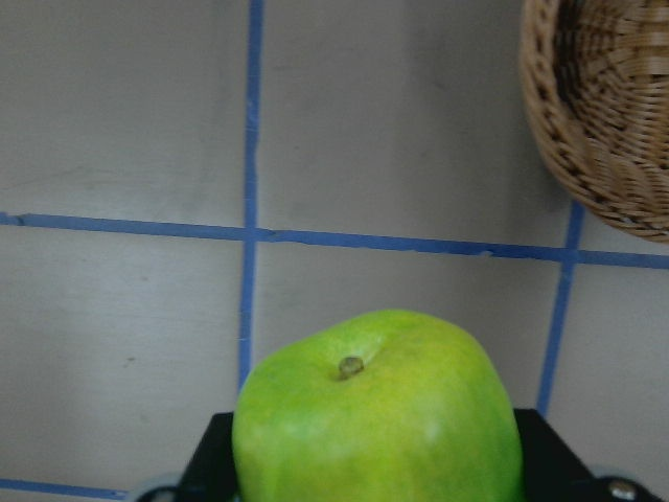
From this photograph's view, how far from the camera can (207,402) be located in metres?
0.395

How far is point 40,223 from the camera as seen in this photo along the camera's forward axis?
14.57 inches

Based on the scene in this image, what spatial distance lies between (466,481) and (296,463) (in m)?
0.039

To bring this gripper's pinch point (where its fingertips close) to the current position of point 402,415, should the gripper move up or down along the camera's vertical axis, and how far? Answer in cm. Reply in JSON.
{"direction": "up", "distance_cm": 1.9}

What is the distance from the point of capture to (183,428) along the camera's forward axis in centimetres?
40.2

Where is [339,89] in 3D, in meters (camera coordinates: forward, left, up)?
(0.337, -0.002, 0.112)

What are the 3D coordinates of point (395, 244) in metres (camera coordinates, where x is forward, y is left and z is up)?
(0.358, -0.043, 0.005)

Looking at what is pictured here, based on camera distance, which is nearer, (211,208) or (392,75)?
(392,75)

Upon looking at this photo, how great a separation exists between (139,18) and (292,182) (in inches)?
6.01

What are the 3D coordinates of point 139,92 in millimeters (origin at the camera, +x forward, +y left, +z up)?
(345, 140, 113)

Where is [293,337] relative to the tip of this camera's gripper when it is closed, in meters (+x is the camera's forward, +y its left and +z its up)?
(0.219, 0.046, -0.009)

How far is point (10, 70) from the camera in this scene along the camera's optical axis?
34.7 centimetres

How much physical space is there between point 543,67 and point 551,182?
0.102m

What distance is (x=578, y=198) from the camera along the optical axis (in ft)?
0.925

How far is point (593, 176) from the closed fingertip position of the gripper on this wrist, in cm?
20.4

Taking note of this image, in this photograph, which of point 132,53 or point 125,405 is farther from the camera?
point 125,405

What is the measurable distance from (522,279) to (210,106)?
0.847 ft

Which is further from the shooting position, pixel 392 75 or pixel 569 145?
pixel 392 75

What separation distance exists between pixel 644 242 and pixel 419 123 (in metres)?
0.183

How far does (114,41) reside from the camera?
1.109 feet

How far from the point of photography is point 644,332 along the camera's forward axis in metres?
0.363

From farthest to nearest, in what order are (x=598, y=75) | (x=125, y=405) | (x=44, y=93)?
(x=125, y=405) > (x=44, y=93) > (x=598, y=75)

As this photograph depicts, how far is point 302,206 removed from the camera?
1.168 feet

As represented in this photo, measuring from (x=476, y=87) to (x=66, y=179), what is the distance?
11.95 inches

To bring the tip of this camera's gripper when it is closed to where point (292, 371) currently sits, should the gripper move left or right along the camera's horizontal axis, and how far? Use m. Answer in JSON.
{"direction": "left", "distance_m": 0.024}

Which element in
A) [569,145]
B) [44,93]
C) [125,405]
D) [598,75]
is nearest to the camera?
[569,145]

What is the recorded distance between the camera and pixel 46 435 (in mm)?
411
